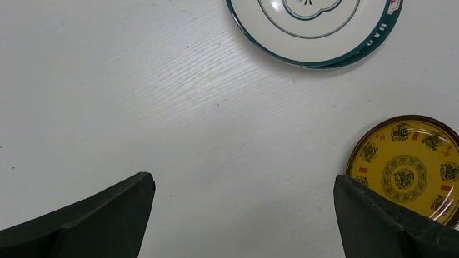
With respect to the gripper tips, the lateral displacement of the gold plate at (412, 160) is 7.4 inches right.
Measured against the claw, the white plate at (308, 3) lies right.
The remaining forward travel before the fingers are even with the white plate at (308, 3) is 10.3 inches.
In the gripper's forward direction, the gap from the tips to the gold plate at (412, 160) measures 5.6 inches.
